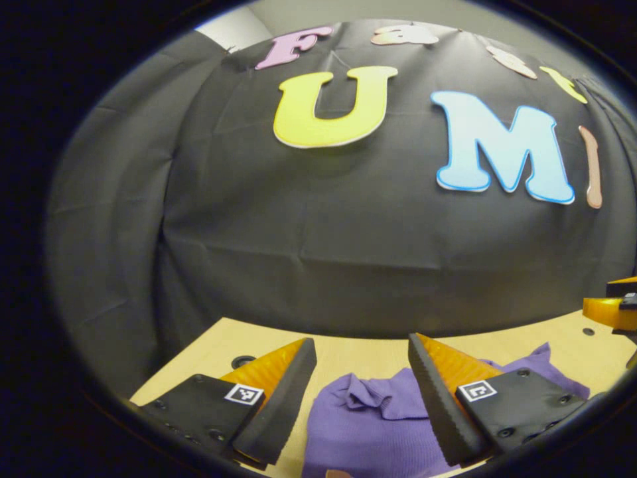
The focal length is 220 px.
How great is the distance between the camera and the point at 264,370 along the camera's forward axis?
8.8 centimetres

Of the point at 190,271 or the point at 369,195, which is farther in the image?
the point at 190,271

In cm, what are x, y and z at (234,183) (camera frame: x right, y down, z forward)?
(-24.8, -17.8, 56.1)

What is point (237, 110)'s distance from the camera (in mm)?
584

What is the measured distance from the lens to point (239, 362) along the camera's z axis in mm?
329

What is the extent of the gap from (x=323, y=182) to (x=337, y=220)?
0.344ft

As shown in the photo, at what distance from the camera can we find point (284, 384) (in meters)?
0.075

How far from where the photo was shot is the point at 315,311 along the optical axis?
491mm

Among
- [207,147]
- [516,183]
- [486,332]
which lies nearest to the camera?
[516,183]

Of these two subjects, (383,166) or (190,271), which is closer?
(383,166)

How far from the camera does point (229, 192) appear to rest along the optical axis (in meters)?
0.567

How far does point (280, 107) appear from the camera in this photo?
20.40 inches

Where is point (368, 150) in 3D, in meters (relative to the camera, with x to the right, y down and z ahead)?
(0.105, -0.229, 0.432)

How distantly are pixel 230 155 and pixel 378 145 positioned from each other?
441mm

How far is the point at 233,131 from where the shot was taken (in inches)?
22.85

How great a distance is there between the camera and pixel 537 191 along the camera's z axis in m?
0.283

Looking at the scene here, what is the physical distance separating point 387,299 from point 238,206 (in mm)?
467

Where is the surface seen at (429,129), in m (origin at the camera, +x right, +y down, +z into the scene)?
(0.242, -0.297, 0.382)

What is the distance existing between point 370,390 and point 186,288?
74.8 cm

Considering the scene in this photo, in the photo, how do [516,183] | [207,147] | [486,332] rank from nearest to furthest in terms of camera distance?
1. [516,183]
2. [486,332]
3. [207,147]

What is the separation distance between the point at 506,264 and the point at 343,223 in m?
0.397

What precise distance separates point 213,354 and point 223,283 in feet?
0.925
